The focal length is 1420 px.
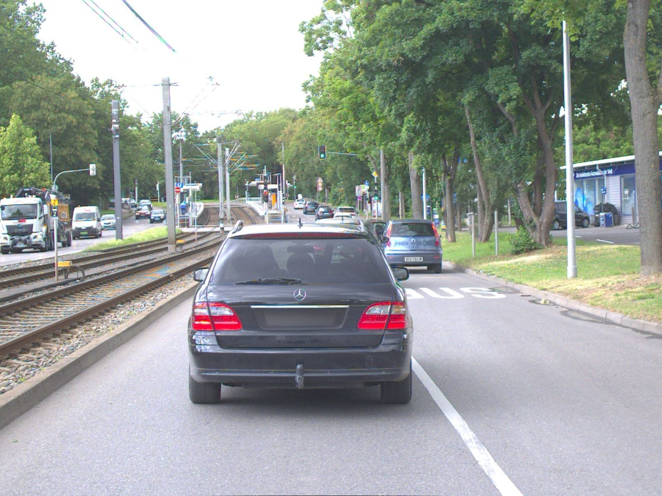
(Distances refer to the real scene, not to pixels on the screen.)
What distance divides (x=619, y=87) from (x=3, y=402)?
3178cm

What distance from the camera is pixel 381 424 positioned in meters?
10.6

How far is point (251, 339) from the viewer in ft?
33.5

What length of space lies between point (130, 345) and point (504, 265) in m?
21.9

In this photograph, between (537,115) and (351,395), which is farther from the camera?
(537,115)

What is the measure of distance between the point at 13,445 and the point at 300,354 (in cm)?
212

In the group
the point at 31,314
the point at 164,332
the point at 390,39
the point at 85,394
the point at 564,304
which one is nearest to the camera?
the point at 85,394

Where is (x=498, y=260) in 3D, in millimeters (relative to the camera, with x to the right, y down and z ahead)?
(4643, 353, 39407)

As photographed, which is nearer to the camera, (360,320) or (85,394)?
(360,320)

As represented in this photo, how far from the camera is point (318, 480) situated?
8433 millimetres

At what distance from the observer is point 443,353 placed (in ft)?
52.9

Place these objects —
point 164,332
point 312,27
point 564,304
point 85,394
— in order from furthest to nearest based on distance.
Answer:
point 312,27, point 564,304, point 164,332, point 85,394

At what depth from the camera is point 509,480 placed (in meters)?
8.48

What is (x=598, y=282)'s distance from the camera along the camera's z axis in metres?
26.6

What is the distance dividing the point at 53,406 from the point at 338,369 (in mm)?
2597

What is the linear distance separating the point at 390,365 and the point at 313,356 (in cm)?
56

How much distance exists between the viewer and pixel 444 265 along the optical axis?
38.3 m

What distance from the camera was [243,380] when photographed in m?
10.3

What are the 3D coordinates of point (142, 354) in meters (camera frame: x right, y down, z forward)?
(-2.10, 1.18, 15.76)

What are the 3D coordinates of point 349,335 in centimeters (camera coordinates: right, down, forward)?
(13, 63, 1025)

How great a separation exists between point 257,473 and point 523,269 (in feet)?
85.8

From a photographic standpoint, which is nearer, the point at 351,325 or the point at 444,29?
the point at 351,325

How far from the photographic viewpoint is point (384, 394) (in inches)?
445
